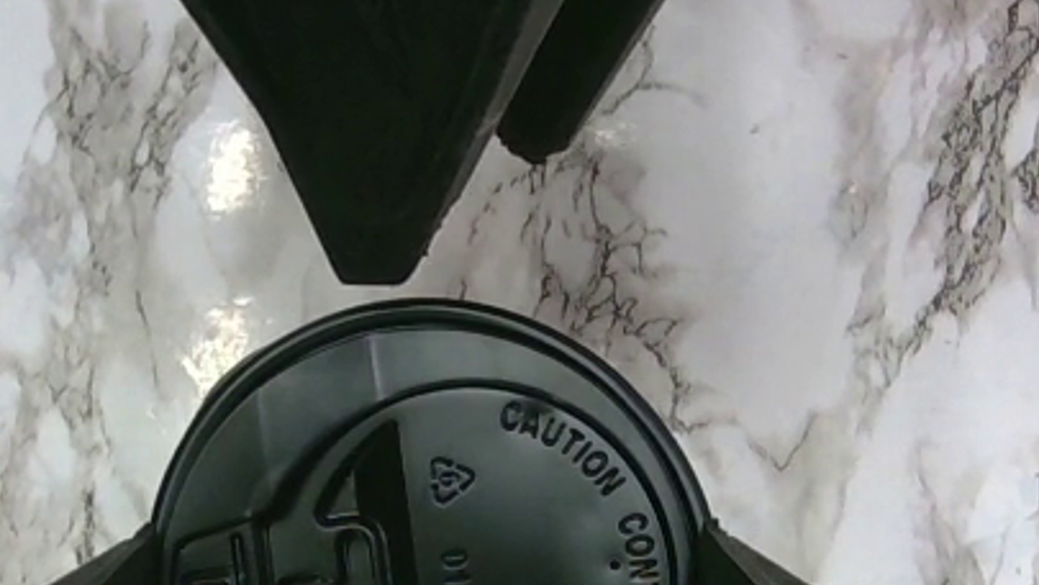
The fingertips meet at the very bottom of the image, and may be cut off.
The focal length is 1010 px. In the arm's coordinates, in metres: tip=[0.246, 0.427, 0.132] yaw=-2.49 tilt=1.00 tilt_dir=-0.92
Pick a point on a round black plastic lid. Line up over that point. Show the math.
Round black plastic lid: pixel (429, 519)
Going straight down, the gripper lands at: (427, 567)
Error right in the image ~ 0.000 m
Error up in the image ~ 0.007 m
Image right, in the arm's axes = (cos(yaw), sin(yaw)) = (cos(-2.49), sin(-2.49)) = (-0.795, -0.606)
Image up, in the arm's axes = (-sin(yaw), cos(yaw)) = (0.606, -0.795)
Move = error right * image right + error up * image up = 0.000 * (-0.795, -0.606) + 0.007 * (0.606, -0.795) = (0.004, -0.006) m
Target = tip + move = (0.246, 0.427) + (0.004, -0.006) = (0.250, 0.421) m
Length of the move = sqrt(0.004**2 + (-0.006)**2) = 0.007 m
Lined up before moving (within 0.02 m)? 0.007 < 0.02, so yes
